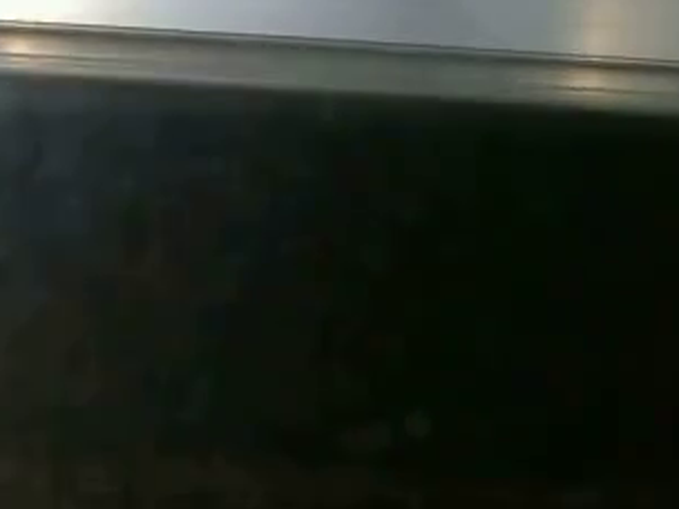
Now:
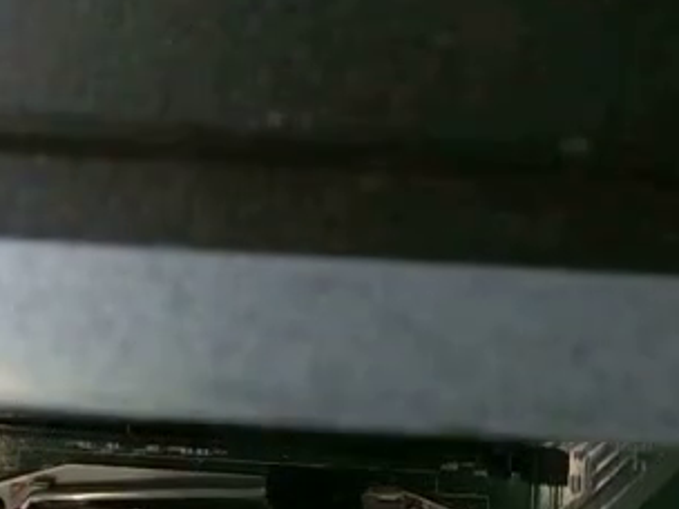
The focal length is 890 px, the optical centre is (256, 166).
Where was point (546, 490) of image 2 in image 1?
out of view
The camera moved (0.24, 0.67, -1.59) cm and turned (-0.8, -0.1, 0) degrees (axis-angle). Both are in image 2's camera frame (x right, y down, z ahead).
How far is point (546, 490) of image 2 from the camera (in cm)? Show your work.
Match in image 1: out of view, so can't triangulate
Depth by eye ≈ 18.0 cm
